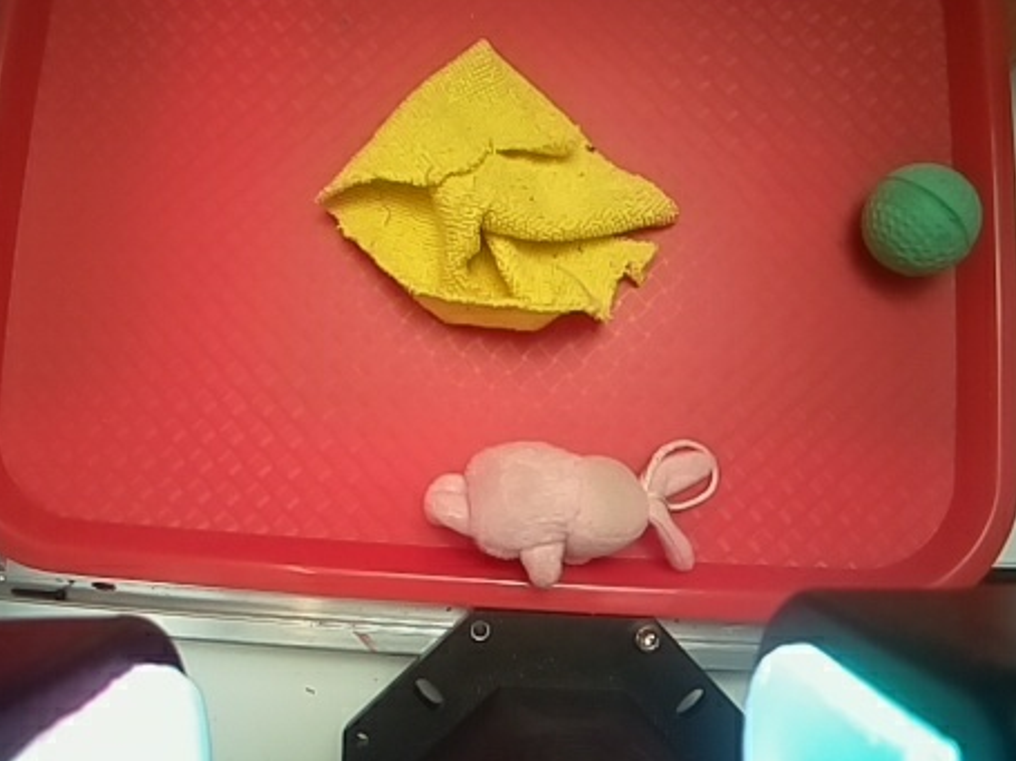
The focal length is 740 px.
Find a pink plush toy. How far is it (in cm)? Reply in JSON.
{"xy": [563, 507], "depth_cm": 25.0}
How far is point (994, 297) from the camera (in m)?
0.275
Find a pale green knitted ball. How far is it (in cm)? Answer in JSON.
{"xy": [925, 222], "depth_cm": 25.9}
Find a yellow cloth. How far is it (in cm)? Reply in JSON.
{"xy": [494, 195], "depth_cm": 28.4}
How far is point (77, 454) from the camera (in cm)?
29.4
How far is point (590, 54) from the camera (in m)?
0.301
